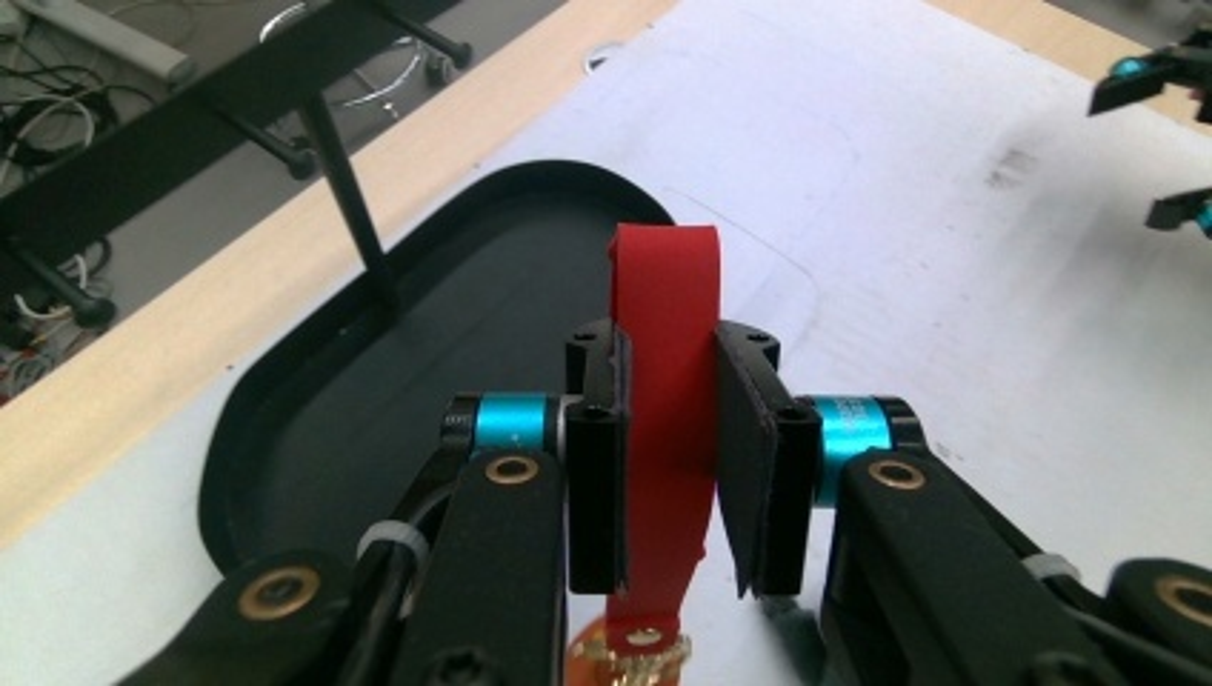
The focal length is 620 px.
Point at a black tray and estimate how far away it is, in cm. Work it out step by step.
Pixel: (327, 435)
Opposite edges: (207, 542), (637, 187)
Size in the image = √((637 - 207)² + (542 - 187)²) = 558 px
Real size ≈ 29.8 cm
Depth = focal length · real size / size in the image = 620 · 29.8 / 558 = 33.1 cm
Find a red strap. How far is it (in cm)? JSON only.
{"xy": [667, 258], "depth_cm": 10.3}
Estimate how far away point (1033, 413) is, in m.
0.365
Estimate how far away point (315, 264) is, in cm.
40.1
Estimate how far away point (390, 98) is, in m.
1.300
